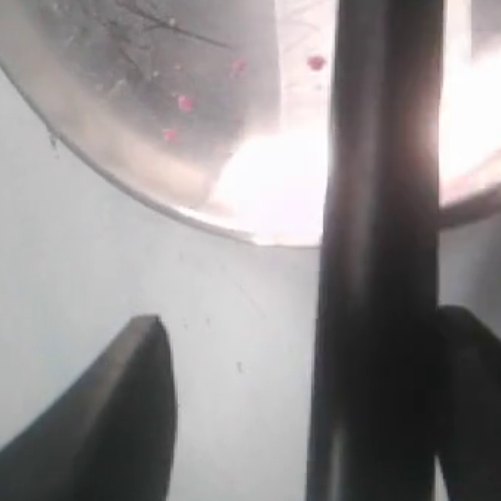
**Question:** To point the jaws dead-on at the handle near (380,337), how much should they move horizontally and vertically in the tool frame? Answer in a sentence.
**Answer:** To aim the arm at the handle near (380,337), jog it 1.2 cm right and 2.2 cm up.

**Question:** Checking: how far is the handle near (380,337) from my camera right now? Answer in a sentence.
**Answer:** Relative to the camera, the handle near (380,337) sits at a depth of 10.2 cm.

